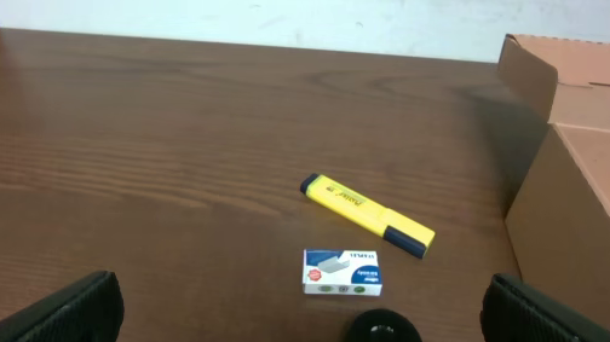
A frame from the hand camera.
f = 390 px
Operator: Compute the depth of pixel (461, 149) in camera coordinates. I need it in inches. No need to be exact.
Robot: Depth: 16 inches.
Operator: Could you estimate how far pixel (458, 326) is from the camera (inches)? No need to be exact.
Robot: 10 inches, roughly.
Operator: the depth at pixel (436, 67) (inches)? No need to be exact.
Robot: Approximately 22 inches.
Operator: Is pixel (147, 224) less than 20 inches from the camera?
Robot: Yes
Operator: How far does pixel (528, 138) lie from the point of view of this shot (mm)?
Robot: Close to 436 millimetres.
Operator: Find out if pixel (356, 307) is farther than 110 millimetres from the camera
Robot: Yes
